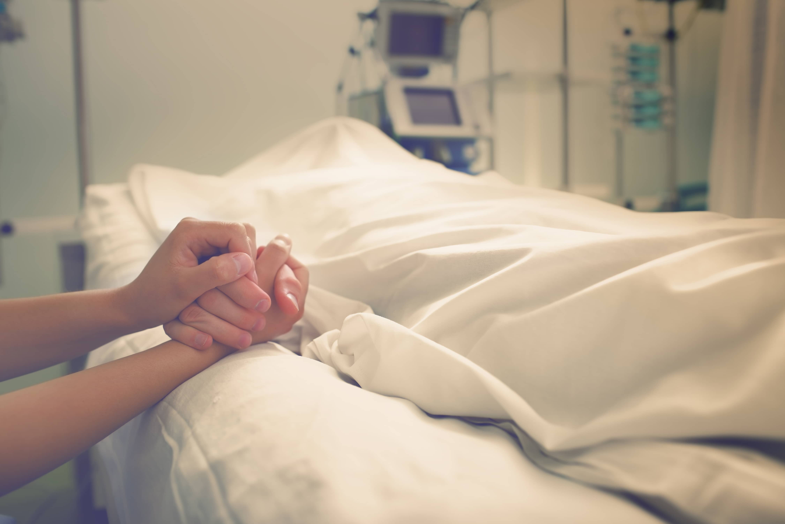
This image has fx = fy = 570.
### the depth at the medical monitor @ <416, 35>? A rough figure will do.
Its depth is about 221 cm.

